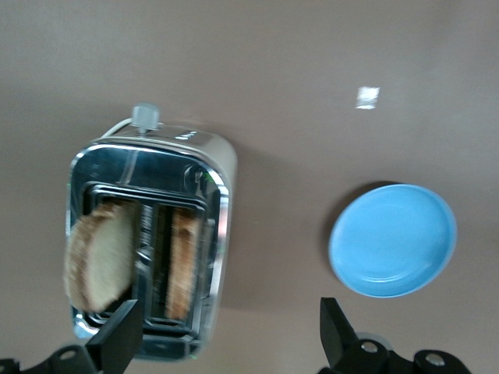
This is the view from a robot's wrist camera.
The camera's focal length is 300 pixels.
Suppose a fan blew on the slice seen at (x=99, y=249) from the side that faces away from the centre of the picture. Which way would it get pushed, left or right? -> right
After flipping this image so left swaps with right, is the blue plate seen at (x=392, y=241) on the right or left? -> left
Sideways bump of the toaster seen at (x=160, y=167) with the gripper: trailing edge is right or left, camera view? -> right
